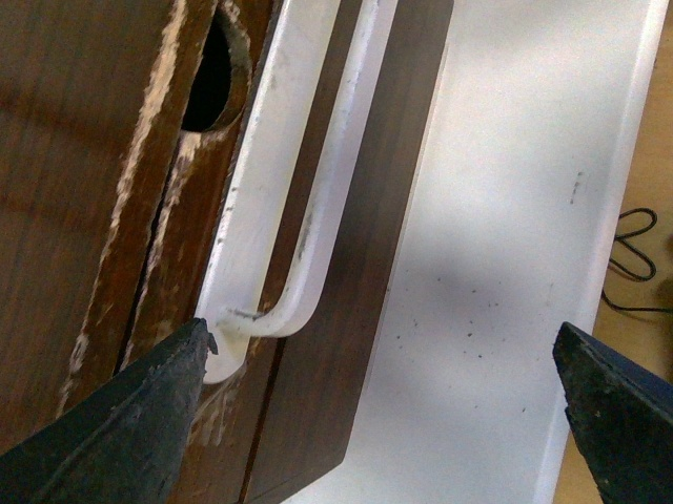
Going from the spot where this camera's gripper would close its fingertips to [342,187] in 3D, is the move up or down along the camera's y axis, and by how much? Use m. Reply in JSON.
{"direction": "up", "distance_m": 0.042}

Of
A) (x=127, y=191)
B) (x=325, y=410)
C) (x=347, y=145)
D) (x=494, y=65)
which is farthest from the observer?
(x=494, y=65)

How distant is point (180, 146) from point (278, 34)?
0.054 m

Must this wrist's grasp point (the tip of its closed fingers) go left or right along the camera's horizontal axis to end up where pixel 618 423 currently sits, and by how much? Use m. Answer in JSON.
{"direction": "right", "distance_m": 0.043}

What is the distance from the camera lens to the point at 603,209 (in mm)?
241

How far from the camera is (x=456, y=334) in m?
0.267

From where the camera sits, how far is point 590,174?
24.6cm

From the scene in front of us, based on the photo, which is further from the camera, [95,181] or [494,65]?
[494,65]

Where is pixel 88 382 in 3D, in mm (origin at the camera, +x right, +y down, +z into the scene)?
(-65, 33, 110)

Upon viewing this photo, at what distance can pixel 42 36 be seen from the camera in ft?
0.436

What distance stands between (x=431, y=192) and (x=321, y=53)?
5.97 inches

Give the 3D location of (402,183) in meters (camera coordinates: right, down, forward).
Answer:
(0.043, -0.049, 0.276)

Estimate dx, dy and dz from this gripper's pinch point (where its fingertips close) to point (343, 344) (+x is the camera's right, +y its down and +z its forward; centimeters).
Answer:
(-0.6, 3.2, 14.3)

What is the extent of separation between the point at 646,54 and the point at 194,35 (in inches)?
10.31

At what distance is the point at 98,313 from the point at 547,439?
23.9cm

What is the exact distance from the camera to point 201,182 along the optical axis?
0.429 feet

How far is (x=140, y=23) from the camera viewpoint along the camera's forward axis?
0.114 metres

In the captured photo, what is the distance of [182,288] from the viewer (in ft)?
0.430

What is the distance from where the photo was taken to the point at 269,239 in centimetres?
15.6

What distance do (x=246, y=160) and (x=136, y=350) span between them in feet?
0.225

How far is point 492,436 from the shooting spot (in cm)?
24.9

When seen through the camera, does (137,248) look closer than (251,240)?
Yes

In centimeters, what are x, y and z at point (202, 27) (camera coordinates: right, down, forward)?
(-3.8, -6.6, 11.9)

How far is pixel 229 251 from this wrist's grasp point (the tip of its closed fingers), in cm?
6.3

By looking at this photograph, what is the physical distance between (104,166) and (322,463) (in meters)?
0.213

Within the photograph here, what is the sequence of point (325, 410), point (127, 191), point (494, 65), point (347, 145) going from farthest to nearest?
point (494, 65), point (325, 410), point (347, 145), point (127, 191)

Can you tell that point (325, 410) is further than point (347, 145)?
Yes
